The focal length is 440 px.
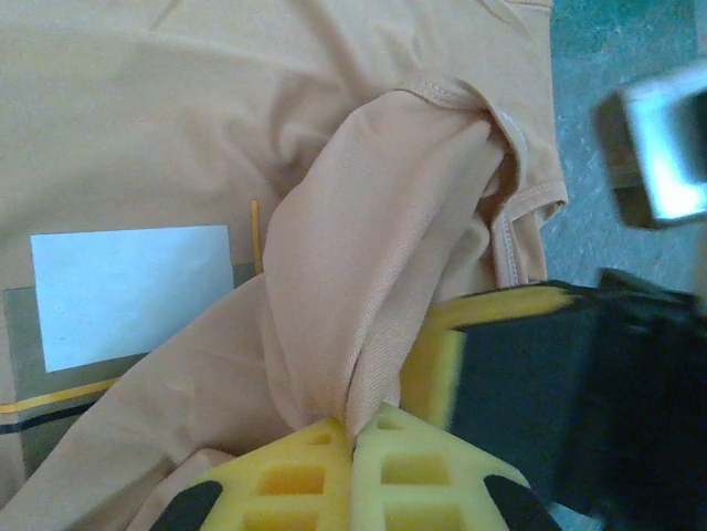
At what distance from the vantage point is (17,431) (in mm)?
128

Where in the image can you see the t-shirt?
(365,220)

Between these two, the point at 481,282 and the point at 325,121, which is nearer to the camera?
the point at 325,121

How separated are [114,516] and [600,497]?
0.146 m

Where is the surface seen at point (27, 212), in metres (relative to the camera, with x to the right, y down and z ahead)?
(-0.095, -0.016, 0.127)

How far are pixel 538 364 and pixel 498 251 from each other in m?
0.128

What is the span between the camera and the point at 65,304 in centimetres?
13.4

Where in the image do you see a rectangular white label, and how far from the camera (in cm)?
(134,293), 14.5 cm

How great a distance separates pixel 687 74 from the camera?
10.3cm

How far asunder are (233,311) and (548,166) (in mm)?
213

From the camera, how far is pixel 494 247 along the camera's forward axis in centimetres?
22.9

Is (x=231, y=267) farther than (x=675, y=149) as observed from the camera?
Yes

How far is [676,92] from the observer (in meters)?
0.105

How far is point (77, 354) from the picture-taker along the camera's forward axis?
0.447 feet

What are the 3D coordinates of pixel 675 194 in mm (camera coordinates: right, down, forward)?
(86, -19, 113)

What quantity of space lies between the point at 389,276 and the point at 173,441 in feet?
0.328

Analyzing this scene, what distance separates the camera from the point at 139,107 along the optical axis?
5.64 inches

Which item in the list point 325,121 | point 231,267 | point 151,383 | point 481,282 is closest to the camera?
point 151,383

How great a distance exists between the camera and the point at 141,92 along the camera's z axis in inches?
5.65
